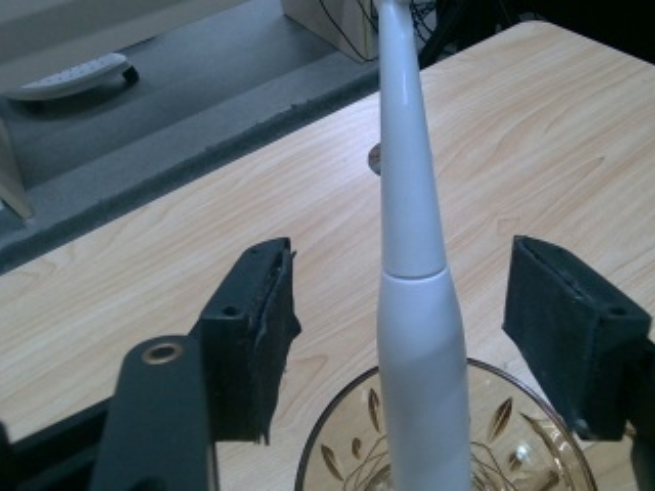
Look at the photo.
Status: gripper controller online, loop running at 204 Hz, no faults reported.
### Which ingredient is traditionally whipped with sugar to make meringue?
Egg whites

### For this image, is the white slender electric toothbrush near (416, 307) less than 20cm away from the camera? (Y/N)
Y

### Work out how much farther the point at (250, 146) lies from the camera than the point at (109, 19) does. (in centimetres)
about 30.0cm

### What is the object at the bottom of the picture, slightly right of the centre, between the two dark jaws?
A patterned, amber-tinted glass container

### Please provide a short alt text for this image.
A slender white object stands upright in a patterned amber glass between two dark gripper jaws above a wooden table.

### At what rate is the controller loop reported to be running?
204 Hz

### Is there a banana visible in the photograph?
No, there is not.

